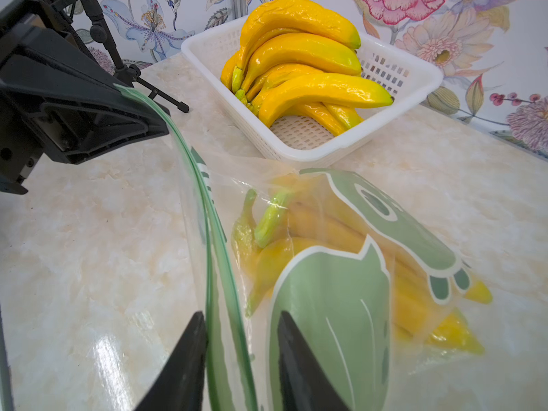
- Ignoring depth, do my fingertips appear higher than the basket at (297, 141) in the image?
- No.
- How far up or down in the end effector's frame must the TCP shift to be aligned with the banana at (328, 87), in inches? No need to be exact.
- 3 inches up.
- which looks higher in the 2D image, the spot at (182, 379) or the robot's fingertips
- The robot's fingertips.
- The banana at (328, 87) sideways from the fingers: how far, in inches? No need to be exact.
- 4 inches to the right.
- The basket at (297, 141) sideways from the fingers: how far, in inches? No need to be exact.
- 3 inches to the right.
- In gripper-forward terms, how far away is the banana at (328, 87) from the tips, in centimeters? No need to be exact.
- 27 centimeters.
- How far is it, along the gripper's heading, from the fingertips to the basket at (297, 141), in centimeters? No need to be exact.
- 34 centimeters.
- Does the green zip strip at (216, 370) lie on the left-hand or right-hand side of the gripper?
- Left.
